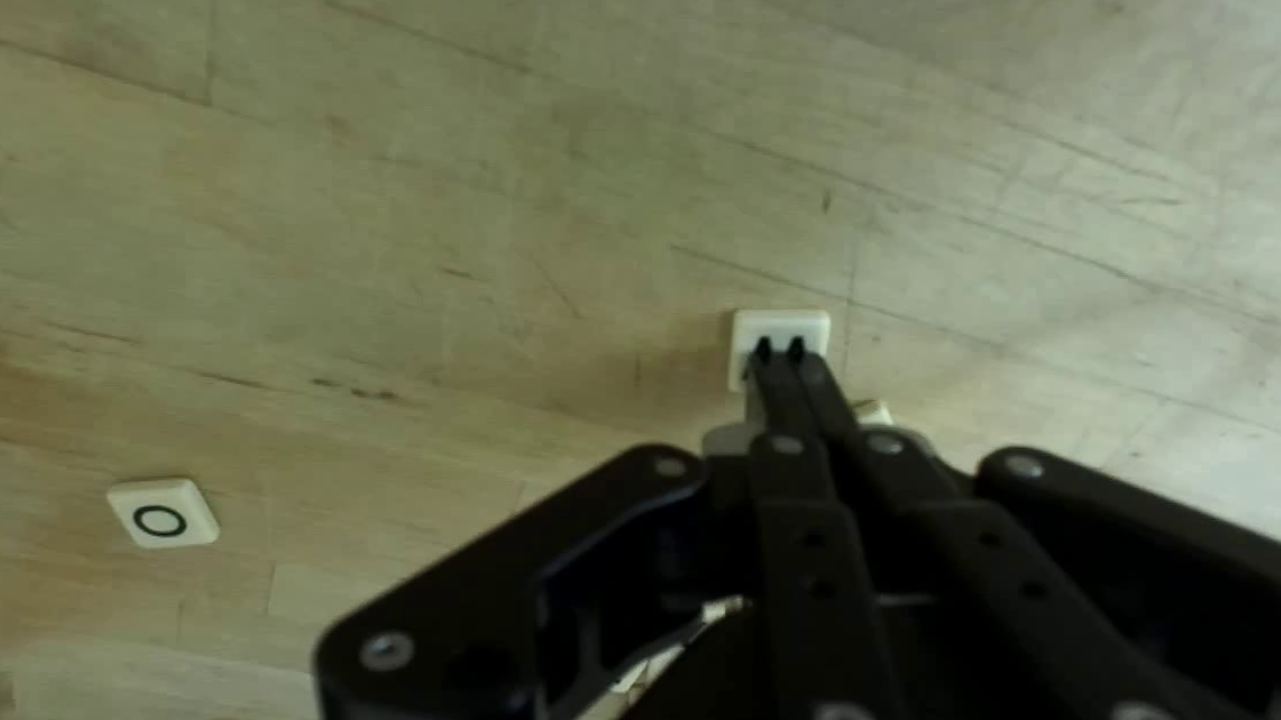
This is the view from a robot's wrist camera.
Q: need width of the whitish block at (159,505)
(Unit: cm) Format: JSON
A: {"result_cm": 2}
Q: Camera distance of the whitish block at (159,505)? (Unit: cm) Format: JSON
A: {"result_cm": 19}
